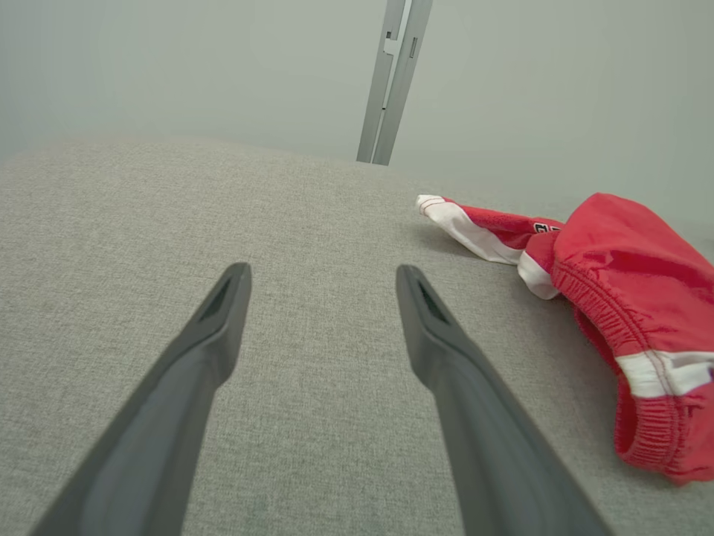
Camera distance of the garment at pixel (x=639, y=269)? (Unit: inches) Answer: The garment at pixel (x=639, y=269) sits about 9.7 inches away.
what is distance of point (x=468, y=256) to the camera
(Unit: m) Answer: 0.321 meters from the camera.
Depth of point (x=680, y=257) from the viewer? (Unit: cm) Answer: It's roughly 25.6 centimeters from the lens.
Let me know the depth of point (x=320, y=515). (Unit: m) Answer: The camera is 0.162 meters from point (x=320, y=515).
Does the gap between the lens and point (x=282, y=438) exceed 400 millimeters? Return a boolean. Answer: false
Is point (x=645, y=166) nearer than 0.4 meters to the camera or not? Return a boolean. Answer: false
